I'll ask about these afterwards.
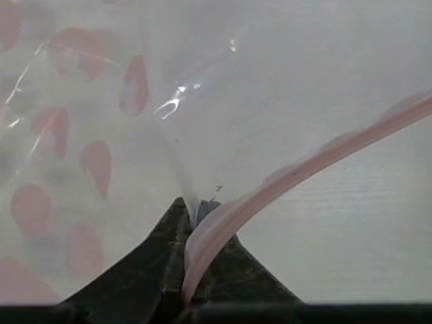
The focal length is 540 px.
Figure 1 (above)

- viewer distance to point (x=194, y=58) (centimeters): 27.9
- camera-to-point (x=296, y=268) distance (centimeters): 31.2
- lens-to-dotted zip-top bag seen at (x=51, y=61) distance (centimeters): 26.8
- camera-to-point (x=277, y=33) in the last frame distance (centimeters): 27.7
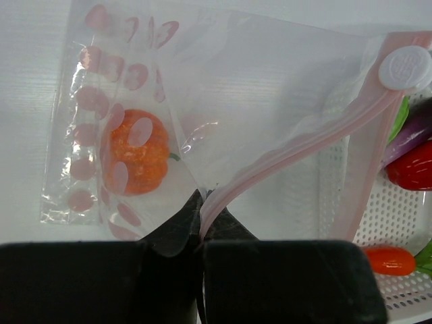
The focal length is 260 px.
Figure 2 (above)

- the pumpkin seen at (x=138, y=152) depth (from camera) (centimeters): 29.0
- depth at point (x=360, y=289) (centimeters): 3.0
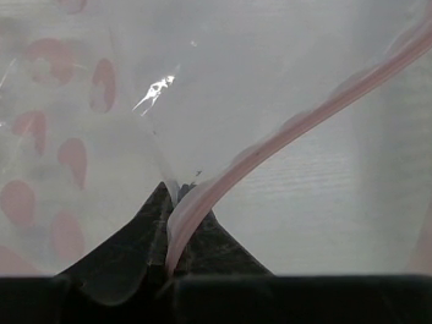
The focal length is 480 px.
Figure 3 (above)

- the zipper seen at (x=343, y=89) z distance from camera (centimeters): 30.0
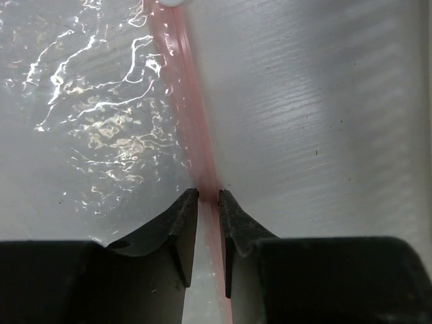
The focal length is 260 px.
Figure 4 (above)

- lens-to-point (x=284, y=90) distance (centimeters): 12.7
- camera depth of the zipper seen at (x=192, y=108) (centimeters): 12.9
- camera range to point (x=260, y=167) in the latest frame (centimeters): 14.5
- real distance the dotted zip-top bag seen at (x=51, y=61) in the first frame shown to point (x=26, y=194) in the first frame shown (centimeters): 7.2
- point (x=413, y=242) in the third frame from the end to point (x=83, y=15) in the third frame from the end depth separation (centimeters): 16.2
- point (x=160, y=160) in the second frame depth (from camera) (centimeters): 30.0
